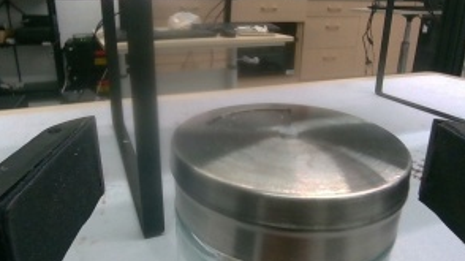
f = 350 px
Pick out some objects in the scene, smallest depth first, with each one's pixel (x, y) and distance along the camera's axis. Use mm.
- wooden drawer cabinet: [318, 32]; 2916 mm
- wooden drawer cabinet: [334, 62]; 3050 mm

